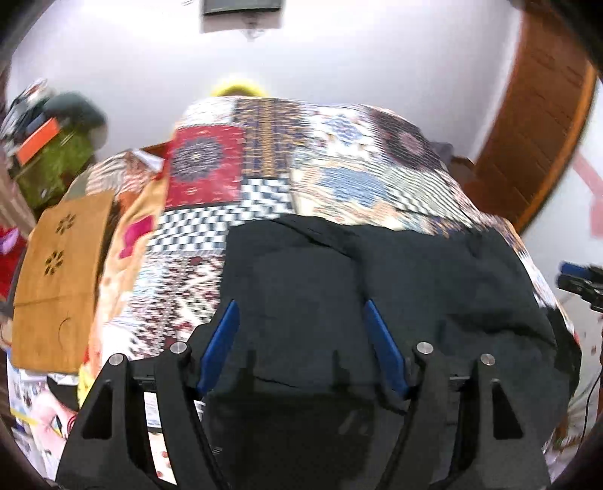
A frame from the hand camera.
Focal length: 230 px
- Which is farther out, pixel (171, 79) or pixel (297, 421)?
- Pixel (171, 79).
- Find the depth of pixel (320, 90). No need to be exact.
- 43 inches.
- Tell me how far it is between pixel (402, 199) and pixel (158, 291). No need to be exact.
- 16 inches.
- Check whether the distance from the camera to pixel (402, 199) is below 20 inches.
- Yes.
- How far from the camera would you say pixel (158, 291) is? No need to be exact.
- 10 inches.
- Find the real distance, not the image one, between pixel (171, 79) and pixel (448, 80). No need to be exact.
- 69 inches.
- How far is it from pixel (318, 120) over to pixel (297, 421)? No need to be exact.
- 22 inches.
